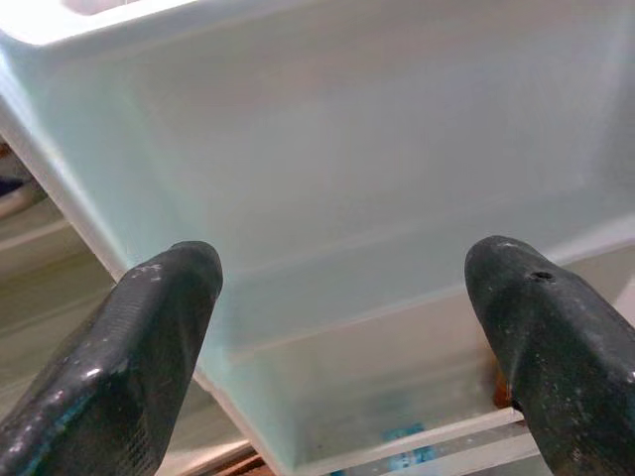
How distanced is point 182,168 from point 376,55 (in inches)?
5.29

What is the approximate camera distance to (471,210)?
0.33 meters

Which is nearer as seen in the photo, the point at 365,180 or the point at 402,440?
the point at 365,180

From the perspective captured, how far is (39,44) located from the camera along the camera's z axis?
0.15m

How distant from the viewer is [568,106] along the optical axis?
28.1 cm

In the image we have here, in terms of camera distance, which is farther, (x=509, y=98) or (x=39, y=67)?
(x=509, y=98)

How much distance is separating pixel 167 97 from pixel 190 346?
180 millimetres

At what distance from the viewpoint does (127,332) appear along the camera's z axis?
61 millimetres

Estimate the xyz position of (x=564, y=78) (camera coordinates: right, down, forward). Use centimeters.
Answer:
(16.3, -10.6, 26.5)

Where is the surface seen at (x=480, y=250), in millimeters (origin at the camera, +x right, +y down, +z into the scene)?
(39, 3, 98)

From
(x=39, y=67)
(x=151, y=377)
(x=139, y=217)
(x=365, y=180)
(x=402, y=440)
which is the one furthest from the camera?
(x=402, y=440)

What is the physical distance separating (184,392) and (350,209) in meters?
0.23

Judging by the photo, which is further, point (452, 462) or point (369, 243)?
point (452, 462)

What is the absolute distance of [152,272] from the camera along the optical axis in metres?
0.08

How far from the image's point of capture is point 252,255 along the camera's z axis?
31.6 centimetres

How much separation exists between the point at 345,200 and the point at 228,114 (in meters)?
0.11

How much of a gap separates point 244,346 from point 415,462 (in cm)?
31.5

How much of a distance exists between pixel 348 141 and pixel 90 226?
15.8cm

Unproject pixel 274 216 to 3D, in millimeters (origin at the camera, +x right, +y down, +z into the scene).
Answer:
(-33, -15, 296)

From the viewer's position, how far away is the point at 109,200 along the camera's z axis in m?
0.20

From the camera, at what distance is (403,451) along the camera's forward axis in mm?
463

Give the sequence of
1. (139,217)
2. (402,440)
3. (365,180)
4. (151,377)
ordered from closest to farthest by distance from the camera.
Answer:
(151,377), (139,217), (365,180), (402,440)

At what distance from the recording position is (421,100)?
0.25 m
